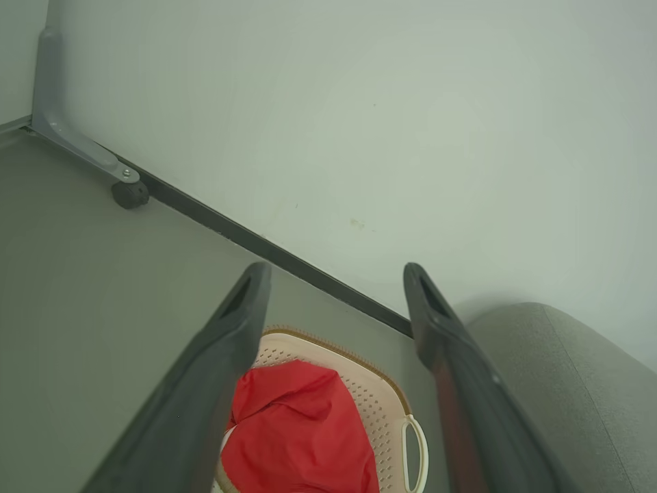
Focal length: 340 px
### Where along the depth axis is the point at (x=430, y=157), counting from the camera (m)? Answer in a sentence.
The distance from the camera to the point at (x=430, y=157) is 0.612 meters.

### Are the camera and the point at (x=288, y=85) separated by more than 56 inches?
No

